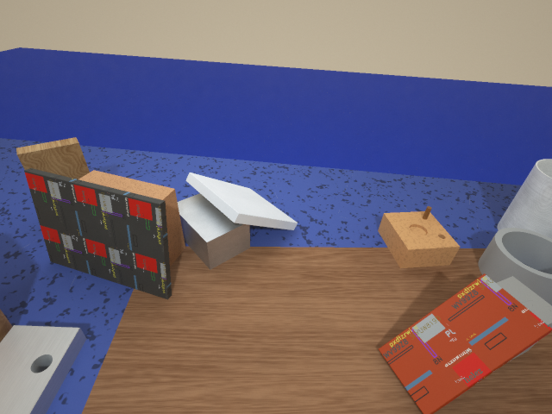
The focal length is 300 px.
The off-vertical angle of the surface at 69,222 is 10 deg.
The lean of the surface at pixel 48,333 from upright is 90 deg.
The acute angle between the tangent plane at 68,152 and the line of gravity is 0 deg.
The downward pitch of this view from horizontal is 37 deg.
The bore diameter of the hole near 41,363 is 0.6 inches.
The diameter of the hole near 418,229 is 1.0 inches.
